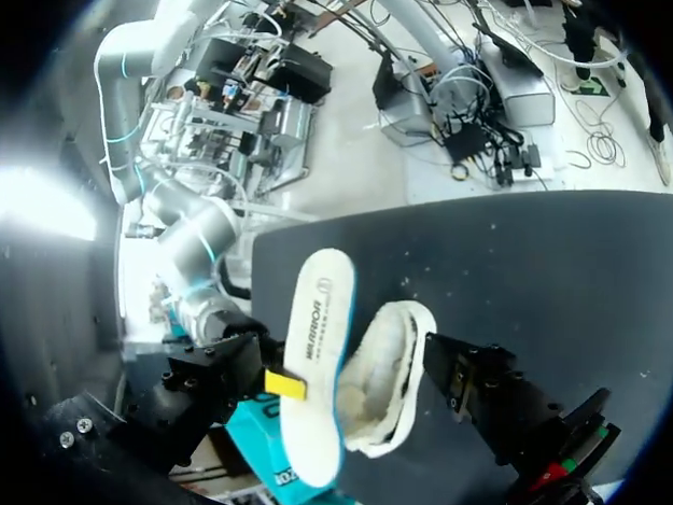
Q: Camera-wise, the point at x=425, y=244 or the point at x=490, y=177, which is closer? Return JSON.
A: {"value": "point at x=425, y=244"}
Q: Distance to the point at x=454, y=125 exceeds distance to the point at x=443, y=267 by how much in m? Round it. Return JSON.
A: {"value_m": 0.55}
Q: Guess how far the point at x=298, y=101 is from the lens. Measure in m. Round it. Return JSON.
A: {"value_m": 1.79}
Q: What's the camera depth reading for the point at x=297, y=145 in m? Round it. Return JSON.
A: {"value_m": 1.90}
